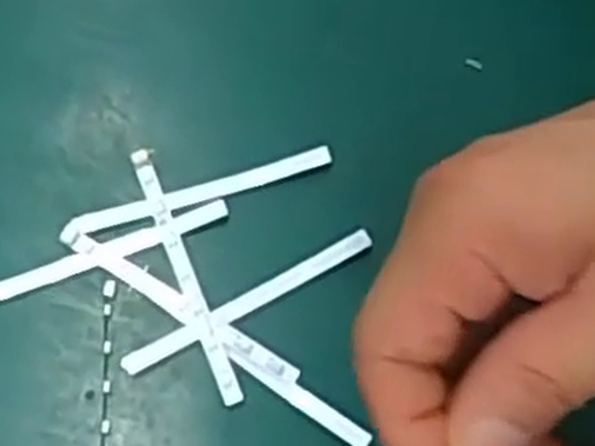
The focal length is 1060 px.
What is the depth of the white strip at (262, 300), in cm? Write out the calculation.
Edges: (123, 370), (369, 236)
Actual size ≈ 9.0 cm
Size in pixels = √((369 − 123)² + (370 − 236)²) = 280 px
Distance = focal length × actual size ÷ size in pixels = 1060 × 9.0 ÷ 280 = 34.1 cm
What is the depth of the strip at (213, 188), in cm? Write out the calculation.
Edges: (62, 229), (329, 150)
Actual size ≈ 9.3 cm
Size in pixels = √((329 − 62)² + (229 − 150)²) = 278 px
Distance = focal length × actual size ÷ size in pixels = 1060 × 9.3 ÷ 278 = 35.5 cm
